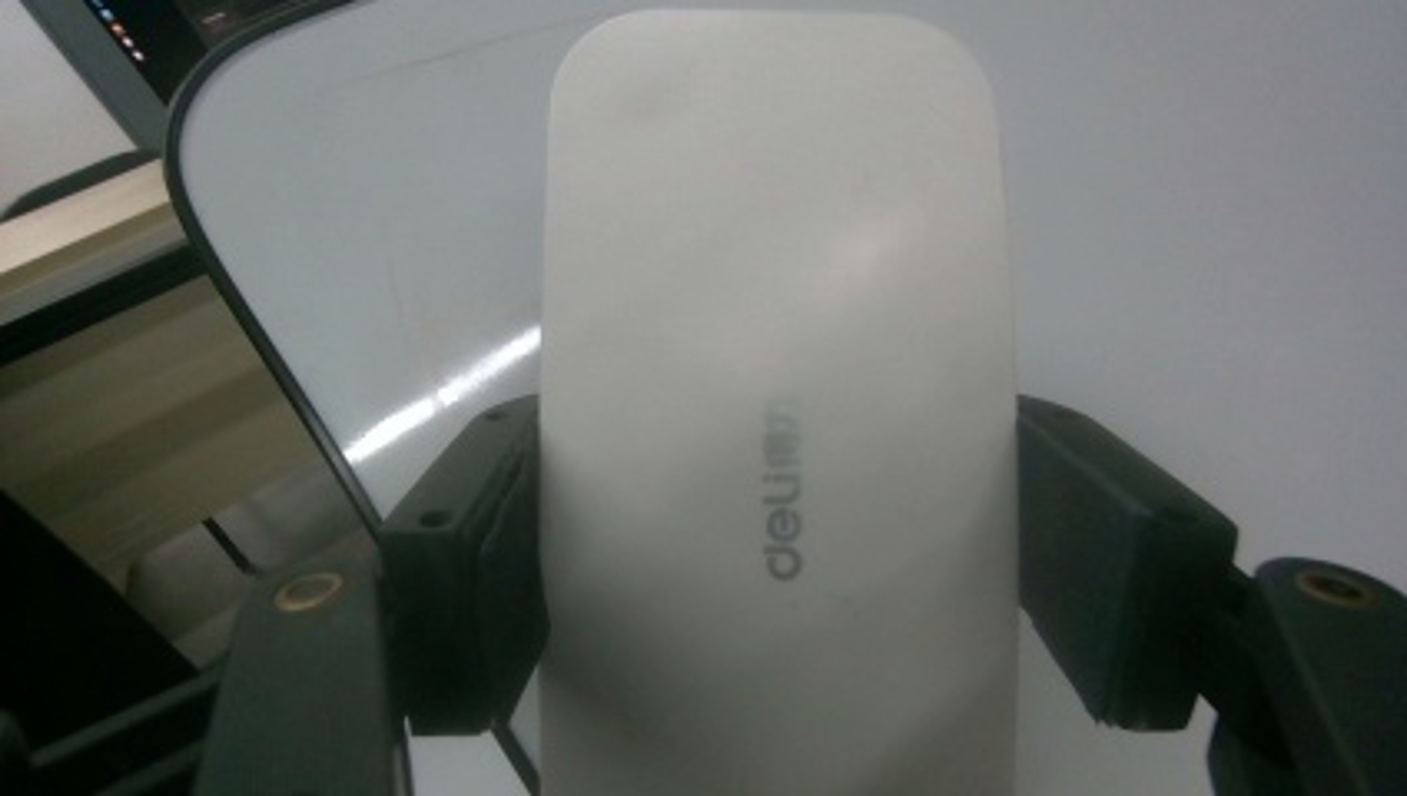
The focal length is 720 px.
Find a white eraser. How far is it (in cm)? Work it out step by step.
Position in the image: (778, 379)
Edge pixels: (542, 402), (1013, 402)
Size in the image = 1013 - 542 = 471 px
Real size ≈ 5.9 cm
Depth = focal length * real size / size in the image = 720 * 5.9 / 471 = 9.0 cm
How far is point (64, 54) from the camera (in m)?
3.72
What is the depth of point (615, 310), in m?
0.09
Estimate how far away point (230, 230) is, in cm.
14.4
